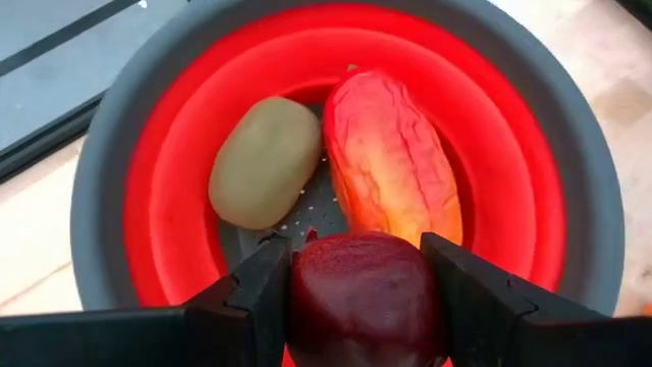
Question: If a function returns true when its first argument is farther from the camera, does `check(the dark red fruit at x=365, y=321, the olive-brown oval toy fruit at x=268, y=154)` return true?
Answer: No

Question: Suppose the picture is drawn on a screen starting at its top row. Which shows up first, the olive-brown oval toy fruit at x=268, y=154 or the dark red fruit at x=365, y=321?
Answer: The olive-brown oval toy fruit

